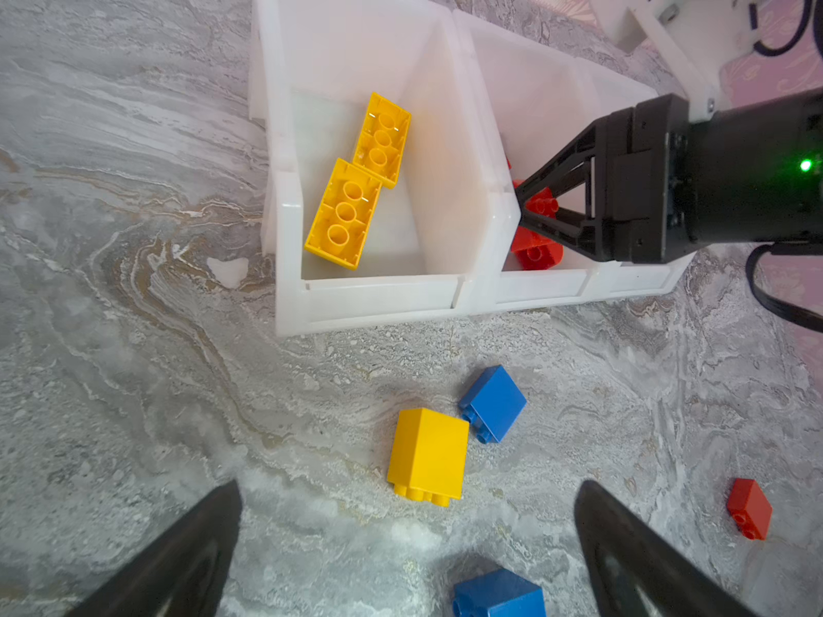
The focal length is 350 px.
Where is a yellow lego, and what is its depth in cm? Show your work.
Position in the image: (427, 468)
Endpoints: (392, 450), (465, 463)
Span in pixels = √((465 - 392)² + (463 - 450)²) = 74 px
Real span ≈ 4.2 cm
Depth = focal length × real span / span in pixels = 350 × 4.2 / 74 = 19.9 cm
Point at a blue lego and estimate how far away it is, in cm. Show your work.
Position in the image: (491, 405)
Endpoints: (474, 428), (513, 380)
Span in pixels = √((513 - 474)² + (428 - 380)²) = 62 px
Real span ≈ 4.1 cm
Depth = focal length × real span / span in pixels = 350 × 4.1 / 62 = 23.1 cm
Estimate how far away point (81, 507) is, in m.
0.15
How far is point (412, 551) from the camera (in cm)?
19.9
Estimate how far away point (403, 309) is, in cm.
20.0
